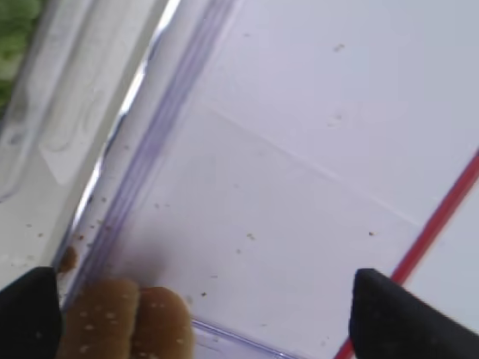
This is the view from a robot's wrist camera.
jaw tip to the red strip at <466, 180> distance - 187 millimeters
